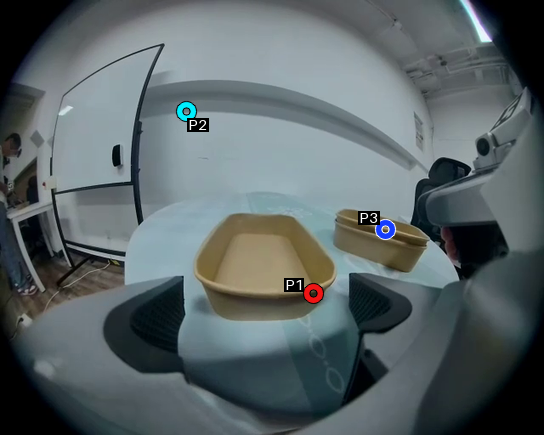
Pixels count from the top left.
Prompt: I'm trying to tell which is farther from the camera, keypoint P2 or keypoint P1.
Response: Keypoint P2 is the more distant one.

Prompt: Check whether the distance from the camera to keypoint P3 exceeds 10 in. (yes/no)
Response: no

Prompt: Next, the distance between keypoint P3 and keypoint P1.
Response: My estimate is 6.0 in.

